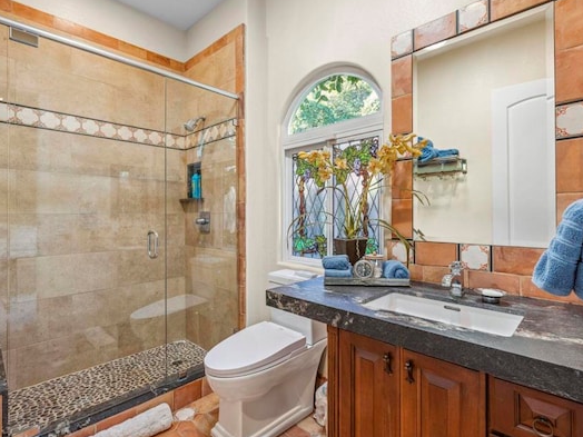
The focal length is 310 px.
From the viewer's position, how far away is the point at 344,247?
157 centimetres

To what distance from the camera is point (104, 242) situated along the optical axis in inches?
94.2

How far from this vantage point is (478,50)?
1.35m

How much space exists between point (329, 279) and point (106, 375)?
1782 millimetres

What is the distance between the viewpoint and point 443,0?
142 centimetres

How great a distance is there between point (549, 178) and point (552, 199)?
0.28ft

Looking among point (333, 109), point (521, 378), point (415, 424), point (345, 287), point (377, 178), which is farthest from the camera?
point (333, 109)

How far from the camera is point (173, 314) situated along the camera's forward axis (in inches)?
101

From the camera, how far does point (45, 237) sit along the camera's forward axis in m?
2.16

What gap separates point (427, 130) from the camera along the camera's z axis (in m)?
1.51

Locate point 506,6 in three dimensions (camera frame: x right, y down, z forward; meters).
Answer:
(0.89, -0.88, 1.24)

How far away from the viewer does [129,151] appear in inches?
98.1

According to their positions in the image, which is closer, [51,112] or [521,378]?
[521,378]

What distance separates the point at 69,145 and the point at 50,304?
1.07 meters

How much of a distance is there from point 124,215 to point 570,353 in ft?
8.60

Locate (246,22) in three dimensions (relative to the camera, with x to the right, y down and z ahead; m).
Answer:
(-0.32, -1.41, 2.27)

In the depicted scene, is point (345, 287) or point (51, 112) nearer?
point (345, 287)

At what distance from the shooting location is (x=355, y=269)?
1480 millimetres

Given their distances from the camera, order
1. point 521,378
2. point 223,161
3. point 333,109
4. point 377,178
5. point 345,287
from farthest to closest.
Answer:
point 223,161, point 333,109, point 377,178, point 345,287, point 521,378

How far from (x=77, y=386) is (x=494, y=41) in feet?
9.80

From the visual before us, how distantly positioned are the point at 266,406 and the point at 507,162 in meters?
1.66

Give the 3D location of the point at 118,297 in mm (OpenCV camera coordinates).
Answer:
(-1290, 591, 2449)

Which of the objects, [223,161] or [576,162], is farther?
[223,161]
